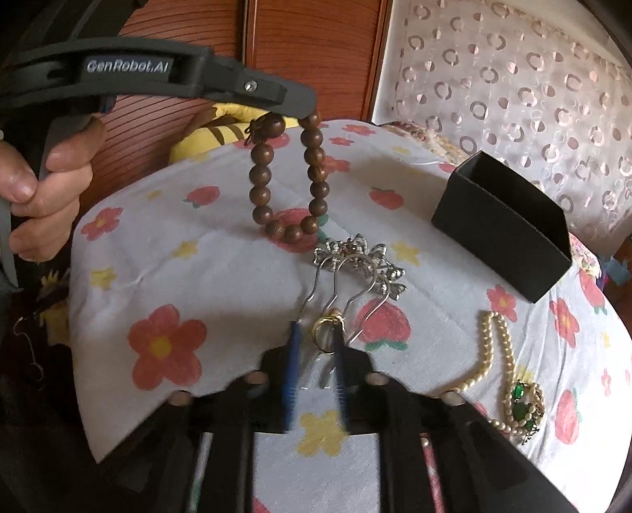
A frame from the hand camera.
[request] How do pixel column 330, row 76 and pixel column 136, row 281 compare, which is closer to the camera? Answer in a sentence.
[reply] In this photo, of pixel column 330, row 76 and pixel column 136, row 281, the one closer to the camera is pixel column 136, row 281.
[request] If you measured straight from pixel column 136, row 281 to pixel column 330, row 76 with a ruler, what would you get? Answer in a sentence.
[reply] A straight line from pixel column 136, row 281 to pixel column 330, row 76 would be 1066 mm long.
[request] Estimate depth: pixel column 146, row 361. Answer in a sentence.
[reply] Pixel column 146, row 361 lies at roughly 108 mm from the camera.
